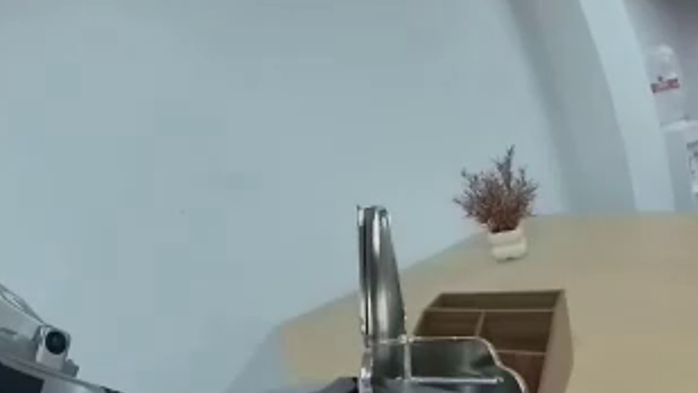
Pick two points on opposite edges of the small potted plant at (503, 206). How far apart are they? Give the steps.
Actual size: about 16.7 cm
Edge pixels: (478, 222), (535, 186)
Apparent size = sqrt((535 - 478)^2 + (222 - 186)^2) = 67 px
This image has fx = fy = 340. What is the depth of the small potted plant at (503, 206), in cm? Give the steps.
Distance = focal length * actual size / apparent size = 340 * 16.7 / 67 = 84.7 cm
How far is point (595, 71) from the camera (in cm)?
118.3
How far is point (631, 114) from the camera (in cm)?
121.2
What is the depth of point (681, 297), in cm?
40.1
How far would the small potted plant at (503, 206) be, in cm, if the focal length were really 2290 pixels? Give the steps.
Distance = focal length * actual size / apparent size = 2290 * 16.7 / 67 = 570.8 cm
